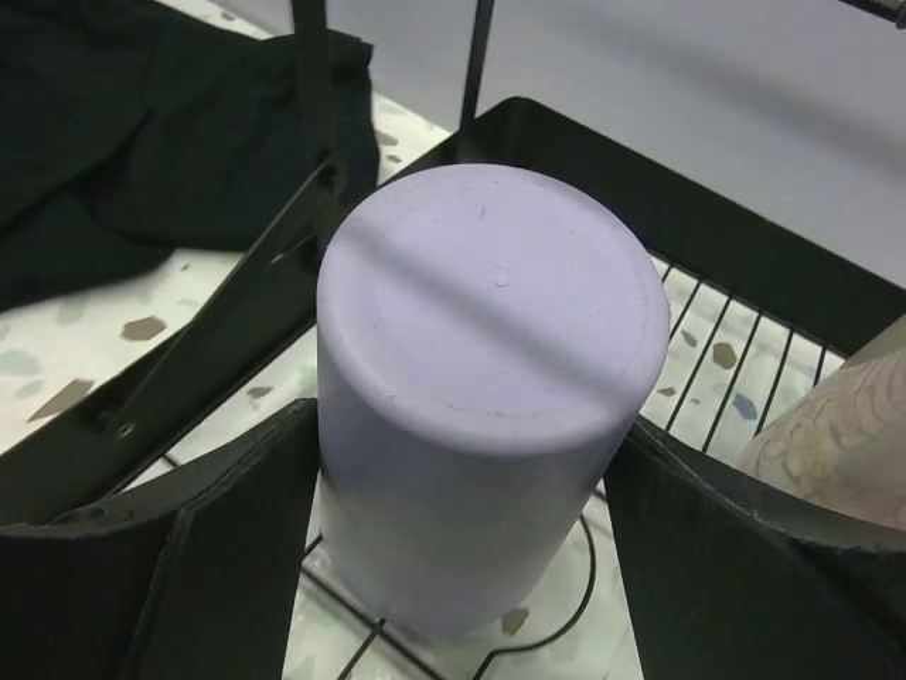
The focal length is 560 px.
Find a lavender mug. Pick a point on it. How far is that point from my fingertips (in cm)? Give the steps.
Where the fingertips would meet: at (458, 415), depth: about 14.9 cm
Lavender mug: at (489, 384), depth: about 8.9 cm
Forward = object depth - fingertip depth = 8.9 - 14.9 = -6.0 cm
Right of the fingertips: about 0.5 cm
Down from the fingertips: about -1.2 cm
Total distance = sqrt(forward^2 + right^2 + down^2) = sqrt((-6.0)^2 + 0.5^2 + (-1.2)^2) = 6.1 cm
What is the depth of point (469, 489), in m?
0.09
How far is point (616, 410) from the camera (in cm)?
9.1
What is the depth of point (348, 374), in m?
0.09
